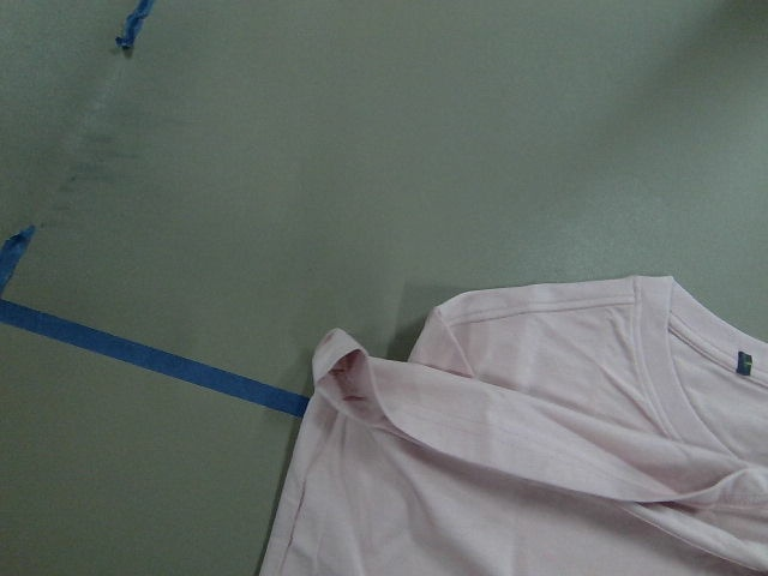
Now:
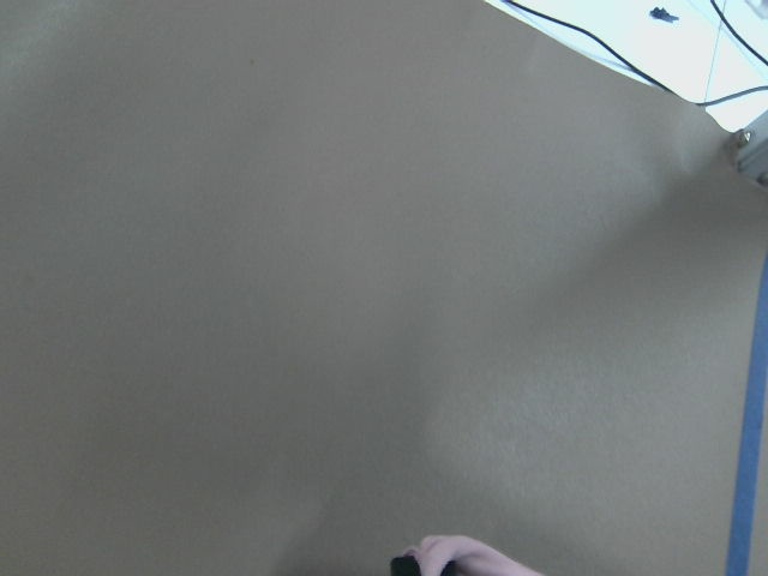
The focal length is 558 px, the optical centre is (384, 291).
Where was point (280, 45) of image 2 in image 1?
out of view
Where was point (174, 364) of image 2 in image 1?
[420, 155]
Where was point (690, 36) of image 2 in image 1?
out of view
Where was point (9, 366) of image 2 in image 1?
[323, 165]
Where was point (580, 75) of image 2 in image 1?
out of view
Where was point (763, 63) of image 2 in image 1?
out of view
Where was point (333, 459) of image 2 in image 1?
[531, 204]
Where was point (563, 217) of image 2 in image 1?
[659, 27]
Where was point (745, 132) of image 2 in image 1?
out of view
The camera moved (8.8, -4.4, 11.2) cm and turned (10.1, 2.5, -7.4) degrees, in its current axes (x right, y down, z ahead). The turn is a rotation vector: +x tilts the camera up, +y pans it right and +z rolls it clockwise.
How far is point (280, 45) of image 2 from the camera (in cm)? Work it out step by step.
In image 1: out of view, so can't triangulate
Estimated depth ≈ 26.9 cm
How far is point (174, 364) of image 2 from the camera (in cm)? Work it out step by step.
In image 1: (420, 155)
Lens distortion: small
Without the rotation = (420, 155) rotated by (-10.1, -2.5, 7.4) degrees = (405, 260)
Shift in x = 405 - 174 = 231 px
Pixels from centre = 405 - 384 = 21 px
Depth = (focal length · move right - pixels from centre · move ahead) / shift = (558 · 8.8 - 21 · 11.2) / 231 = (4910.4 - 235.2) / 231 = 4675.2 / 231 = 20.2 cm
